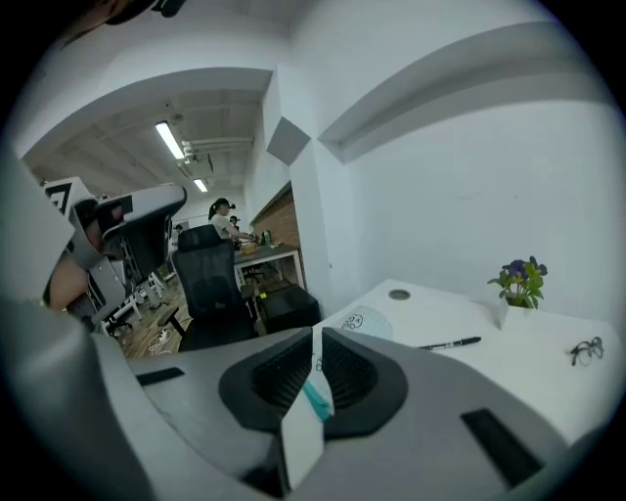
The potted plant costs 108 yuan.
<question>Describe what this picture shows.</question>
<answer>A wide-angle view over a gripper's jaws shows a white table with a potted plant, a pen and glasses, with an office chair and people at a workspace in the background.</answer>
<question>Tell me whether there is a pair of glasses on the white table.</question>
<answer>Yes, there is.</answer>
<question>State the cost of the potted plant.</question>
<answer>108 yuan</answer>
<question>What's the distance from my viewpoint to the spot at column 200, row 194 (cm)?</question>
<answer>The distance between the lens and the spot at column 200, row 194 is 469.9 centimetres.</answer>
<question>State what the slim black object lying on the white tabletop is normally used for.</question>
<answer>Writing or drawing</answer>
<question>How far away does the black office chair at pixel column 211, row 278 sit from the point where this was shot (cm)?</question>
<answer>The estimated depth of the black office chair at pixel column 211, row 278 from the camera is 104.6 centimetres.</answer>
